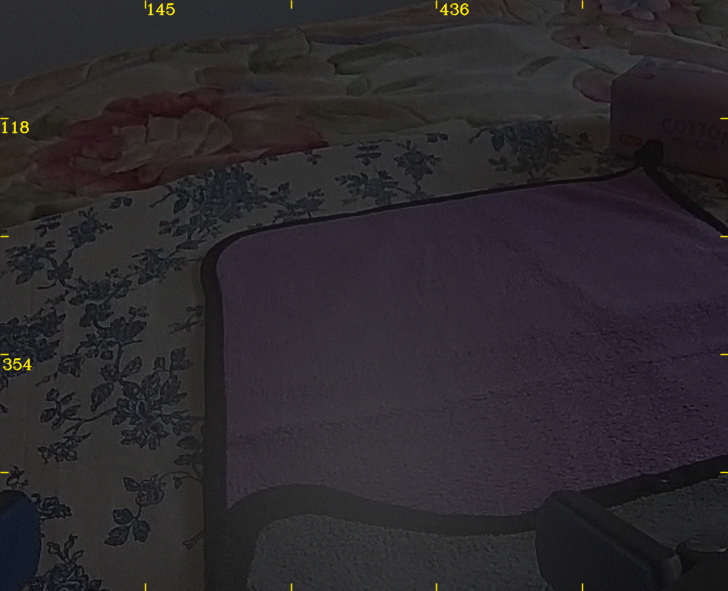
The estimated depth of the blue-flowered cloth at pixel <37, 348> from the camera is 37.4 cm.
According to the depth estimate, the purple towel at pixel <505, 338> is 34.4 cm from the camera.
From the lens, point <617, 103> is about 51.5 cm away.
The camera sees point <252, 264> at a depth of 42.5 cm.
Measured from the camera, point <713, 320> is 33.9 cm away.
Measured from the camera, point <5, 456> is 30.0 cm away.
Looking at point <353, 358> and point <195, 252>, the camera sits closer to point <353, 358>.
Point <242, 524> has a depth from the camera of 20.8 cm.
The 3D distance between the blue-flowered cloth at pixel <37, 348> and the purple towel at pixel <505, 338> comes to 23.4 cm.
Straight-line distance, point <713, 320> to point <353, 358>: 17.1 cm.
